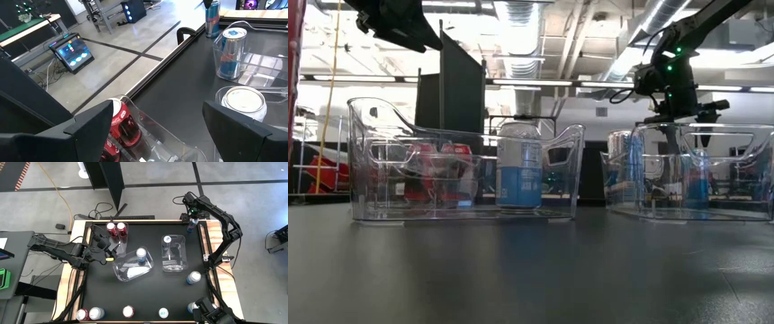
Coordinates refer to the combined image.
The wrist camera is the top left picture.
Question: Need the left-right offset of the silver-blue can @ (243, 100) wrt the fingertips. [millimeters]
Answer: 156 millimeters right

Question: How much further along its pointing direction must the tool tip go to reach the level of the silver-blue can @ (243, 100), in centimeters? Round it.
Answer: About 12 centimeters

